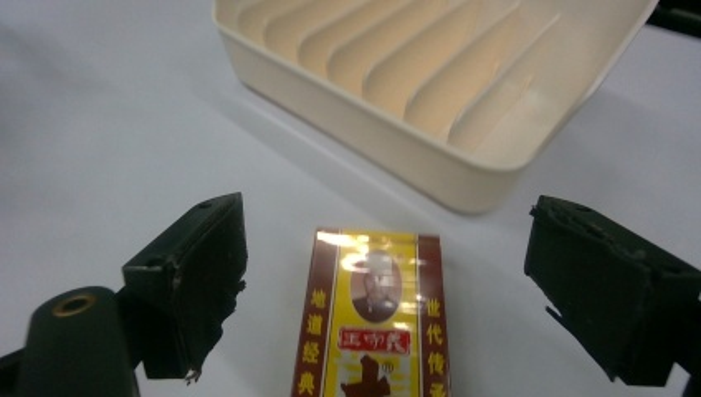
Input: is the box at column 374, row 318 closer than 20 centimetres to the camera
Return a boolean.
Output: true
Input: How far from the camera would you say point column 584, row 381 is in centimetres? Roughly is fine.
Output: I'd estimate 15 centimetres.
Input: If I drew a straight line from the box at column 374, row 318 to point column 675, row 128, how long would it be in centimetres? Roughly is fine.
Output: I get 26 centimetres.
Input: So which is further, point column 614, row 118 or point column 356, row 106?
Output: I'd go with point column 614, row 118.
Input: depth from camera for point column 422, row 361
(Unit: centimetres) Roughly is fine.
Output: Maybe 14 centimetres.
